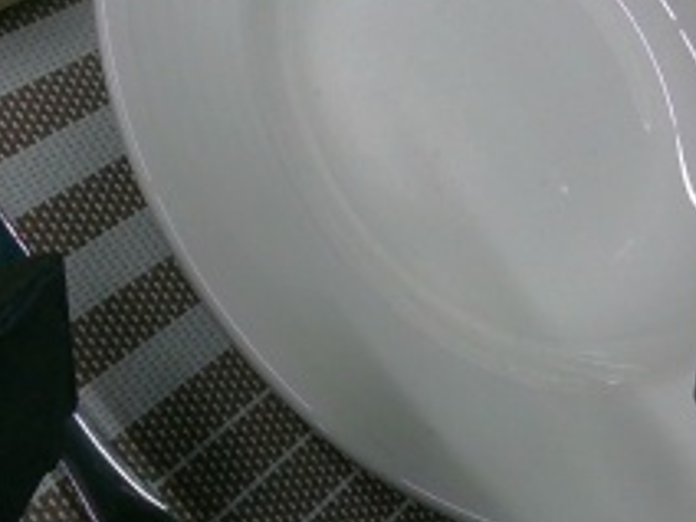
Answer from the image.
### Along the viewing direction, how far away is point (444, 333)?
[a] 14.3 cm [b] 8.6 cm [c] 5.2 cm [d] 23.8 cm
[a] 14.3 cm

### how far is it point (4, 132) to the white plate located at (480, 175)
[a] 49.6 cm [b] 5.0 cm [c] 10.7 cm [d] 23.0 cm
[c] 10.7 cm

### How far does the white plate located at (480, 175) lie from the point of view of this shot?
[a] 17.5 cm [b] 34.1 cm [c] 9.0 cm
[a] 17.5 cm

